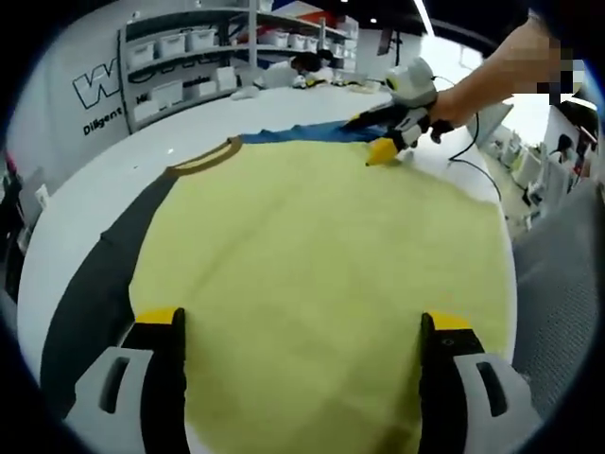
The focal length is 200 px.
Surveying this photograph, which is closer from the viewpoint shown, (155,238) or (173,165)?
(155,238)

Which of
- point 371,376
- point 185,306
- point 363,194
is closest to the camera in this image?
point 371,376

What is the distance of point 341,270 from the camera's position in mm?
139

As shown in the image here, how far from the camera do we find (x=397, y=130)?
9.27 inches

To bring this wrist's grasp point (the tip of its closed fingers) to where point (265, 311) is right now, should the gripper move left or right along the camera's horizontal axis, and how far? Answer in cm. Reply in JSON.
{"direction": "left", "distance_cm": 2.3}

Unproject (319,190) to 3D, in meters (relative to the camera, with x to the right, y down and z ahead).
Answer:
(0.014, -0.037, 0.205)

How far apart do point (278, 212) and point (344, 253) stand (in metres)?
0.07

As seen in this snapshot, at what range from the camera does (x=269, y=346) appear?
9.9 cm

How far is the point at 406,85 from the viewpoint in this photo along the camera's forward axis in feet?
0.70

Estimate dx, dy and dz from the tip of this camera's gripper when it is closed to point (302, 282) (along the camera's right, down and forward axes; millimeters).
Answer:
(0, -13, 7)

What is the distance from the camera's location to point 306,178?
22.2 centimetres

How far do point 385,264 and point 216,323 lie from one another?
0.13 m

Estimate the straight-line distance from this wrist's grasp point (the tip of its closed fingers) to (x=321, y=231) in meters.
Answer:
0.06

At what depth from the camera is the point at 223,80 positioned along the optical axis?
1.70 metres

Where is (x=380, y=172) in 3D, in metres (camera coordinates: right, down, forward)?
(0.096, -0.070, 0.241)

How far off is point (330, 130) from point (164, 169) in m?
0.31

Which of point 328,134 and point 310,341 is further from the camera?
point 328,134

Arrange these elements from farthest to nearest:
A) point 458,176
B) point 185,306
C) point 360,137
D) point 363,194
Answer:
1. point 360,137
2. point 458,176
3. point 363,194
4. point 185,306

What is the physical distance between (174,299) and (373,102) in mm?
955

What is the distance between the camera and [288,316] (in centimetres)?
11.4

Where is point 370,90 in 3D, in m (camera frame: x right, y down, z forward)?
(0.422, -0.903, 1.060)

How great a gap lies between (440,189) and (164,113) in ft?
7.02

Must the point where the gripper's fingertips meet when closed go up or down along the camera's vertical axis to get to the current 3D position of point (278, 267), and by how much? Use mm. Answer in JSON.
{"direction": "up", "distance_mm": 22}

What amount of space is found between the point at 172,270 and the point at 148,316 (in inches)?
2.18

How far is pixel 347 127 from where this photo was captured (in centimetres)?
34.5

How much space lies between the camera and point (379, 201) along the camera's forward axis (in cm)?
19.6

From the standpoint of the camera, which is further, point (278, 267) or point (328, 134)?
point (328, 134)
